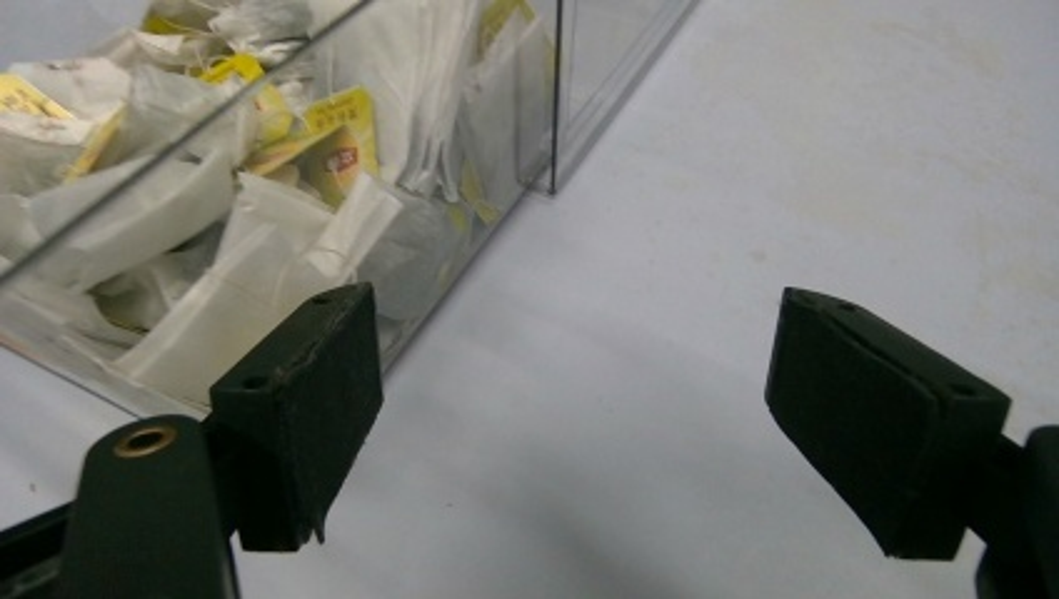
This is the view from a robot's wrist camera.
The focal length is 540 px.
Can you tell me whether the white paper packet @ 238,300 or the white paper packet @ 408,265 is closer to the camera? The white paper packet @ 238,300 is closest.
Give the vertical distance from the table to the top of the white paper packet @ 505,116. It reaches 0.07 meters.
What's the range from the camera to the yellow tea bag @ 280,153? It's about 0.15 meters away.
